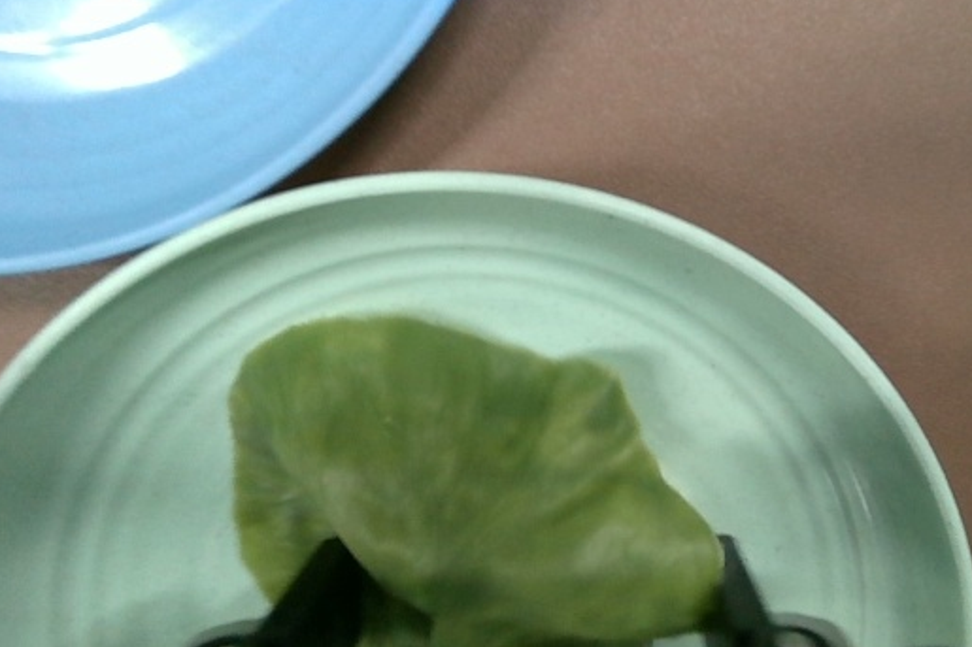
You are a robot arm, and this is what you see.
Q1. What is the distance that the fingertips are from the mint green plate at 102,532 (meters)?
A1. About 0.09 m.

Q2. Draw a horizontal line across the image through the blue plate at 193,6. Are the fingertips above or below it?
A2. Below.

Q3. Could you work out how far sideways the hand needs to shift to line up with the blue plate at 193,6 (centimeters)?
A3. 6 cm left.

